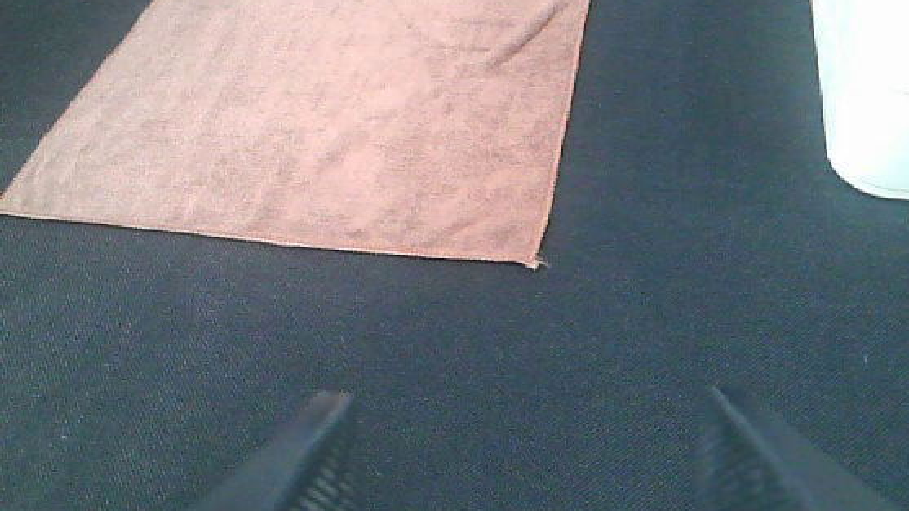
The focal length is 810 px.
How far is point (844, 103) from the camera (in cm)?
45.7
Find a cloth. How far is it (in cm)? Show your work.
Position in the image: (335, 90)
Opposite edges: (112, 54), (572, 95)
Apparent span = √((572 - 112)² + (95 - 54)²) = 462 px
Physical span ≈ 32.8 cm
Depth = focal length · physical span / apparent span = 810 · 32.8 / 462 = 57.5 cm
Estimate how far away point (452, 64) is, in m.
0.564
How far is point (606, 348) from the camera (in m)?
0.413
